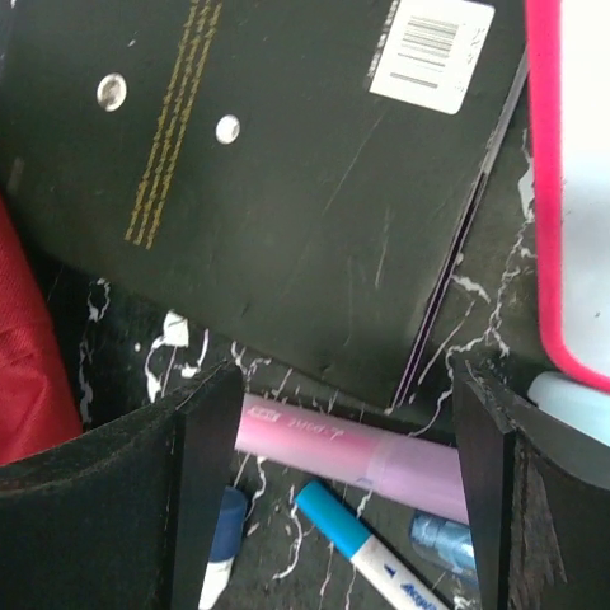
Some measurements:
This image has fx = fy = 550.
Q1. Do the gripper's fingertips sit within 20 cm of the blue pen at pixel column 355, row 542, measured in a straight line? True or false?
A1. true

Q2. Is the smooth pink marker at pixel column 342, row 453 past the 11 cm mark from the gripper's fingertips when measured in a straight line? True or false?
A2. false

